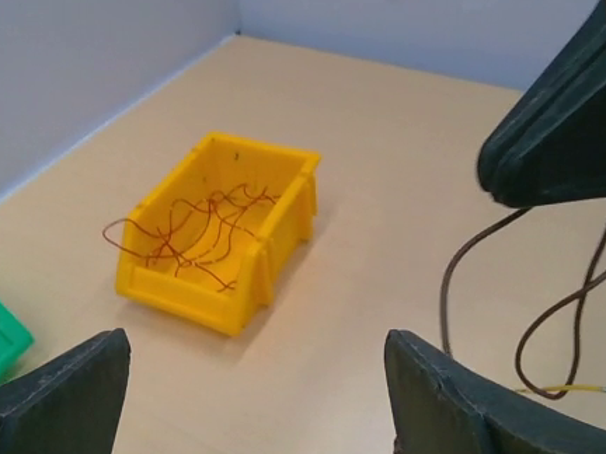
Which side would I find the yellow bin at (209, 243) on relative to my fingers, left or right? Left
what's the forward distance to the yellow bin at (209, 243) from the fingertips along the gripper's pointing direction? 28.1 centimeters
